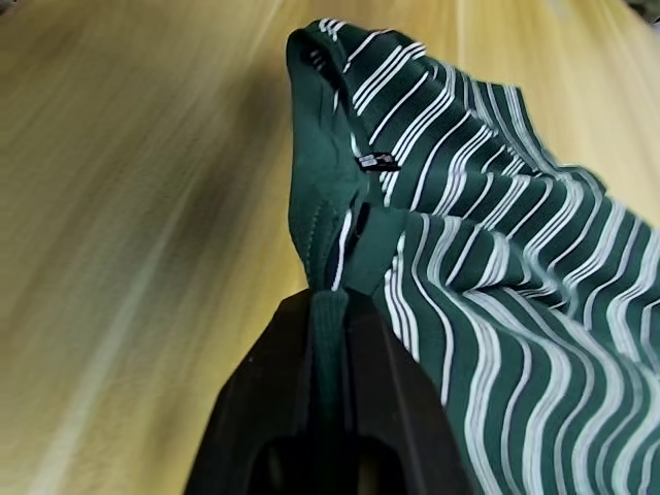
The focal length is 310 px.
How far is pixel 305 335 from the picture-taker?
2.72 inches

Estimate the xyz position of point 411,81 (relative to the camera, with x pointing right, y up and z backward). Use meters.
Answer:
(0.049, 0.111, -0.190)

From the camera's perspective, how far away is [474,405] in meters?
0.14

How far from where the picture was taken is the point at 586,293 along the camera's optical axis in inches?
7.89

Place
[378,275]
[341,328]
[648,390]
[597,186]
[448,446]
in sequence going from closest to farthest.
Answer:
[448,446]
[341,328]
[378,275]
[648,390]
[597,186]

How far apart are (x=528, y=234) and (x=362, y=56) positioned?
0.15 m

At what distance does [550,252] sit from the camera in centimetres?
19.6

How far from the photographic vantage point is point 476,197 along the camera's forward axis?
18.3 centimetres

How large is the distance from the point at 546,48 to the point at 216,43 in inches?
14.71

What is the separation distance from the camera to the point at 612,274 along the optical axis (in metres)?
0.21

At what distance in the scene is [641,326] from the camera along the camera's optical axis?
20.6 cm

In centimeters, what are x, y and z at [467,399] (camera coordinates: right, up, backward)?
(6.0, -5.8, -13.7)

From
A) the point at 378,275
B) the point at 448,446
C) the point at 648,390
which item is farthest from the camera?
the point at 648,390

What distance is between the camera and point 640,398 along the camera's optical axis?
0.18m

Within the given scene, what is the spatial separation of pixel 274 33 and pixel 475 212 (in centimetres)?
16.0

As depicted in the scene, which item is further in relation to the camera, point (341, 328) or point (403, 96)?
point (403, 96)

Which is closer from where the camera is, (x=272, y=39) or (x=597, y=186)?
(x=272, y=39)

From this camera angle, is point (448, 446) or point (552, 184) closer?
point (448, 446)

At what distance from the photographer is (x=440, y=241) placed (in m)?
0.16

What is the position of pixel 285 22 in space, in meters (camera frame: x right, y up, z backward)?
(-0.029, 0.152, -0.195)

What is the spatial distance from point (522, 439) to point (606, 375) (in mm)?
71

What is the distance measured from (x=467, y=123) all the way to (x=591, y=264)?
12.3 centimetres

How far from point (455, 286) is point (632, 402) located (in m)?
0.13
